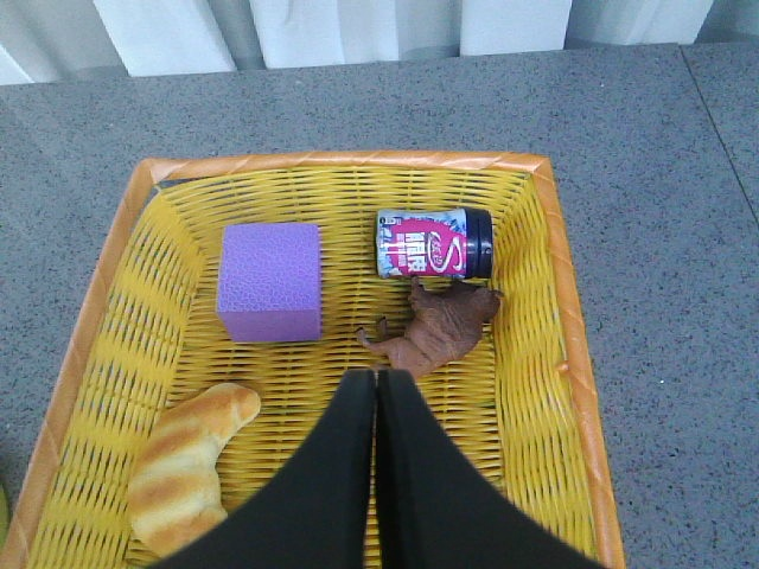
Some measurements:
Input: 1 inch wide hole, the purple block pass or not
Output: nope
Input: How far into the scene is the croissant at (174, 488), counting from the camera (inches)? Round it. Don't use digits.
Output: twelve inches
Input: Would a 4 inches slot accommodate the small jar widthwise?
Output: yep
